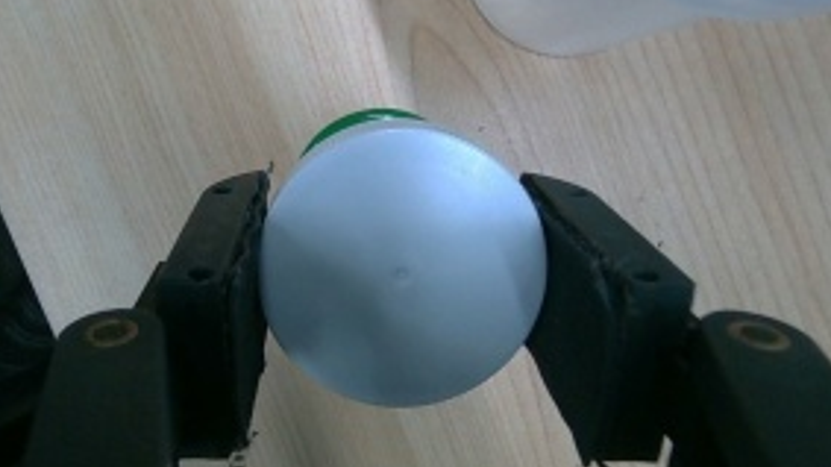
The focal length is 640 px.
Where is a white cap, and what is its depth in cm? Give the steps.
Position in the image: (403, 236)
Edges: (262, 262), (544, 262)
Size in the image = 544 - 262 = 282 px
True size ~ 3.8 cm
Distance from the camera = focal length * true size / size in the image = 640 * 3.8 / 282 = 8.6 cm
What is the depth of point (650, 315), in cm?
7.0
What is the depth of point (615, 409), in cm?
7.3
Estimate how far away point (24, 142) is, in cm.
18.7
